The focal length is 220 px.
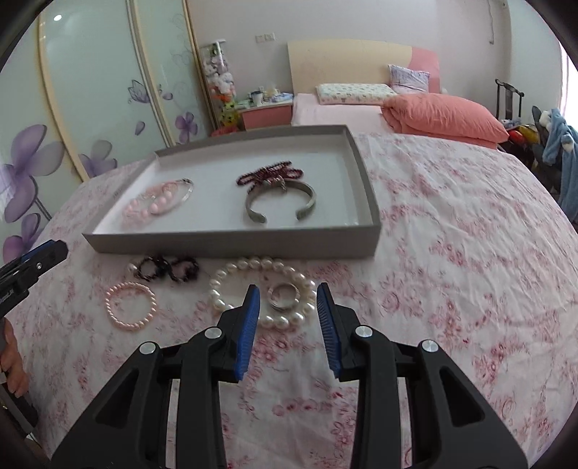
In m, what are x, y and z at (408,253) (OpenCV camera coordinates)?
(0.095, 0.016, 0.159)

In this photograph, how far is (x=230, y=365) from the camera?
0.213ft

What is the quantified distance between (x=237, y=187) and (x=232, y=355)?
20.9 centimetres

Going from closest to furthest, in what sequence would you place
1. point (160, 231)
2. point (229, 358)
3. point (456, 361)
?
point (229, 358), point (456, 361), point (160, 231)

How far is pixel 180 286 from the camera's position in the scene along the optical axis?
0.165 meters

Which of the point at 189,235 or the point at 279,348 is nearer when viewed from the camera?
the point at 279,348

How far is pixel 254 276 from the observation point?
165 mm

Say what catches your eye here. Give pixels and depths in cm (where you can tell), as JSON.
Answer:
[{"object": "grey tray", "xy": [231, 242], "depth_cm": 15.9}, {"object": "open metal cuff", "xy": [280, 202], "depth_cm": 22.0}, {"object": "pink twisted bracelet", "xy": [131, 306]}, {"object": "table", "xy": [452, 253], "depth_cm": 15.1}, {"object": "dark red bead strand", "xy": [269, 175]}, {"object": "small ring", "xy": [284, 296]}]

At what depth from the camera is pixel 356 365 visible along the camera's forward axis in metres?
0.064

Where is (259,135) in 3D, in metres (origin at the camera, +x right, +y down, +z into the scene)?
(-0.042, -0.145, 0.302)

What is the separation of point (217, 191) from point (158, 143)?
145.4 centimetres

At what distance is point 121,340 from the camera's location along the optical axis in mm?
130

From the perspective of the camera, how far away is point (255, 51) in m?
1.540

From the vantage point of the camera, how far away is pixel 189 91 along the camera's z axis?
1533 mm

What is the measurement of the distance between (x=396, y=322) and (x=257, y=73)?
227.6 centimetres

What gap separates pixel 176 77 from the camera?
1.321 metres

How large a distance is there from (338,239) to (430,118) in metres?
1.067
